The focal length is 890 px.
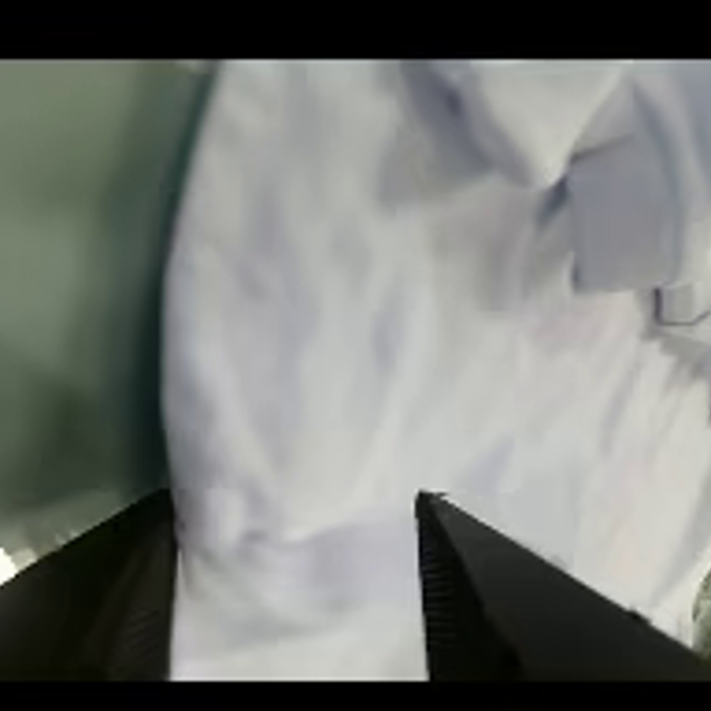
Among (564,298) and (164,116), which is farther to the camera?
(564,298)

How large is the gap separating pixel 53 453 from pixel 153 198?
0.046 meters

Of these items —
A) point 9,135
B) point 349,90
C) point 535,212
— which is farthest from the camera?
point 535,212

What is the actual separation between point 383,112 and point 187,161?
0.047 m

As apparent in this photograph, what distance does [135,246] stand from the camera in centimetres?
14.4

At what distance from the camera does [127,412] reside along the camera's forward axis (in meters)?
0.155

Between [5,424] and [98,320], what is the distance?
0.073ft

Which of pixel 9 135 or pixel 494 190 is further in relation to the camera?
pixel 494 190

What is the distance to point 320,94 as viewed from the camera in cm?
16.2

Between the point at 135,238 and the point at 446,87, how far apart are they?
0.251ft

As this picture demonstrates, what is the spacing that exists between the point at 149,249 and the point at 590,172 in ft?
0.415

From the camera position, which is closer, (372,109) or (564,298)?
(372,109)

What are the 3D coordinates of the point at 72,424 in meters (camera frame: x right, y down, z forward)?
(-0.048, 0.012, 0.147)

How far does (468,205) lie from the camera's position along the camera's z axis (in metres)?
0.211

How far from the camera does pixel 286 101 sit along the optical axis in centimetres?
15.6

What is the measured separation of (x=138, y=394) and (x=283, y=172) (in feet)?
0.156

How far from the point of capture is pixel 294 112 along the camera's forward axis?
0.158 metres

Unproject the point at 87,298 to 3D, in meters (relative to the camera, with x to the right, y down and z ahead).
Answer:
(-0.043, -0.009, 0.141)

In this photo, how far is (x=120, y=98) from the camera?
0.133 meters

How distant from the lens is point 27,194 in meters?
0.127

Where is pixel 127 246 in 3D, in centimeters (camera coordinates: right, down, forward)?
(-3.7, -1.8, 14.3)

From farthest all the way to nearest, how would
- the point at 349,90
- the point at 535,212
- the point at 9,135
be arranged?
the point at 535,212 > the point at 349,90 > the point at 9,135

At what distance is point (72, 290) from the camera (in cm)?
13.9
